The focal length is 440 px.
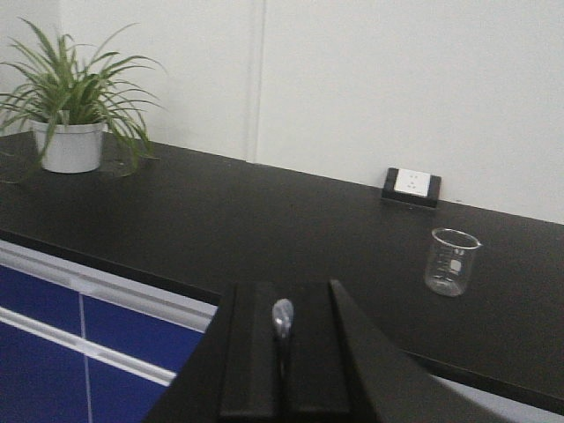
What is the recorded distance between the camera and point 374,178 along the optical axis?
1.299m

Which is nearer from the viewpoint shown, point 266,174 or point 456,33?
point 456,33

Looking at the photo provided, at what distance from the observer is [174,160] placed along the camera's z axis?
4.352 feet

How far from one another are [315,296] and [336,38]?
1.212m

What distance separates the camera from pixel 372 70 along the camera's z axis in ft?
3.964

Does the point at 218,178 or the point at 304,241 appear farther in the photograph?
the point at 218,178

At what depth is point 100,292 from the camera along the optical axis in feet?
2.571

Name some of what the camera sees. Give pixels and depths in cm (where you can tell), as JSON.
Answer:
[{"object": "bench", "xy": [264, 220], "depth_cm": 96.7}, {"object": "clear beaker", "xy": [452, 262]}]

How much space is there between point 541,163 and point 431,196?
289 millimetres

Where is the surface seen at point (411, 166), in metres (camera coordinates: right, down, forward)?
(0.374, -0.092, 1.253)

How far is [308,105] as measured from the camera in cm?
129.5

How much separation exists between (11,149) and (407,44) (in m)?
1.145

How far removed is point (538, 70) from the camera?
3.550 feet

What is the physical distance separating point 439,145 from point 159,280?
2.811 feet

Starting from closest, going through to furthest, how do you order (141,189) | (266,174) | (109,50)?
(141,189) → (266,174) → (109,50)

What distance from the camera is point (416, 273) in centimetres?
80.9

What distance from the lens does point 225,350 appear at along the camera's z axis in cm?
8.6

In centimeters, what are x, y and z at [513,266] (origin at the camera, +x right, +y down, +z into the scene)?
(46.7, 13.8, 88.2)
